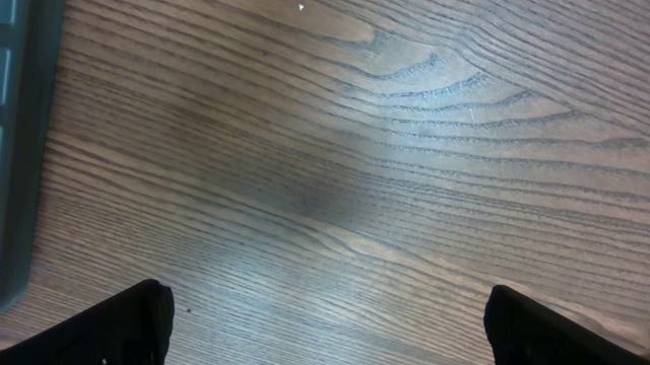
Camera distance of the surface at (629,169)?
About 211 millimeters.
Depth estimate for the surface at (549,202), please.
Depth: 217 millimeters.
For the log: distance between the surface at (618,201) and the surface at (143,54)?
About 314 millimeters, straight-line.
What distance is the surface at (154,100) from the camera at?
198 millimeters or so.
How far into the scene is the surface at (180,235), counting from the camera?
I'd say 220 millimeters.
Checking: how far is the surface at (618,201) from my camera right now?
It's about 217 millimeters away.
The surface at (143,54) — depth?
The depth is 191 millimeters.
